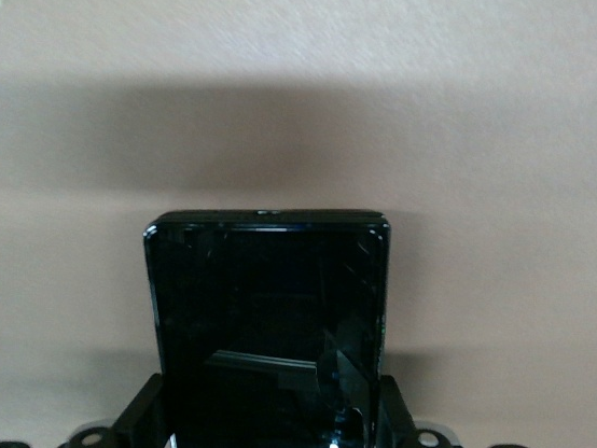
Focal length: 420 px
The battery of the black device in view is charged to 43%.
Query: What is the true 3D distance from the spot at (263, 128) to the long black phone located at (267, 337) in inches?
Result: 2.5
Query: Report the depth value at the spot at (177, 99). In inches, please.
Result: 4.5
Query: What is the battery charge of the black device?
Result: The black device's battery is charged to 43%.
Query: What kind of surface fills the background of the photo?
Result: A plain, pale beige surface
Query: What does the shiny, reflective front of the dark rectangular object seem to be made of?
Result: It seems to be made of smooth, glossy glass or a similar material.
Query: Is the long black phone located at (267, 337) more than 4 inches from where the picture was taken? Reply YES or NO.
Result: YES
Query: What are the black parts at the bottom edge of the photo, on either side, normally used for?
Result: Gripping and holding objects
